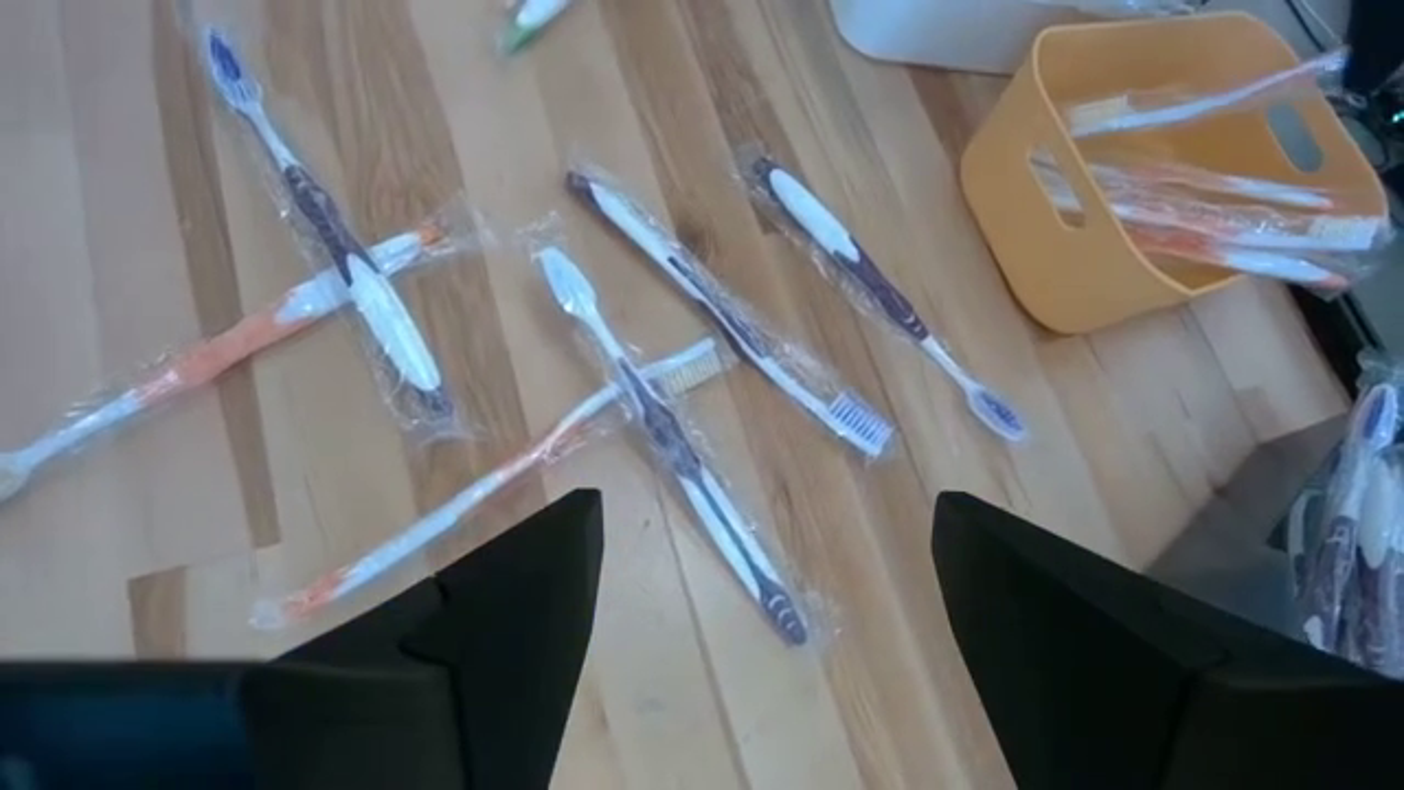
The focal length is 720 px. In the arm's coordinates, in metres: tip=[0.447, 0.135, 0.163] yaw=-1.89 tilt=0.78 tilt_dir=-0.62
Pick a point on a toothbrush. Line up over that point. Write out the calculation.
Toothbrush: at (573, 288)
Spot straight below the gripper: (601, 612)
Error right in the picture ≈ -0.021 m
Error up in the picture ≈ 0.121 m
Picture right, in the arm's axes = (cos(yaw), sin(yaw)) = (cos(-1.89), sin(-1.89)) = (-0.314, -0.949)
Picture up, in the arm's axes = (-sin(yaw), cos(yaw)) = (0.949, -0.314)
Move = error right × picture right + error up × picture up = -0.021 × (-0.314, -0.949) + 0.121 × (0.949, -0.314) = (0.121, -0.018) m
New position = tip + move = (0.447, 0.135) + (0.121, -0.018) = (0.568, 0.117) m
Length of the move = √(0.121² + (-0.018)²) = 0.122 m
Lined up to begin with (within 0.02 m)? 0.122 ≥ 0.02, so no
